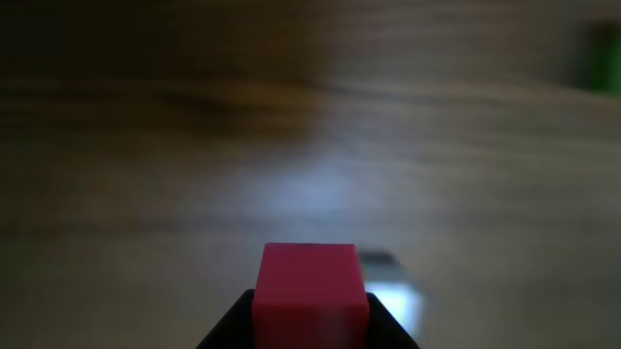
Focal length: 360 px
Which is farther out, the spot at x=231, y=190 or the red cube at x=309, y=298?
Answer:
spot at x=231, y=190
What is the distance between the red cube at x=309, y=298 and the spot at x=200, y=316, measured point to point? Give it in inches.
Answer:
5.8
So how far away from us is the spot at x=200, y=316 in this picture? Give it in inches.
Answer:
8.0
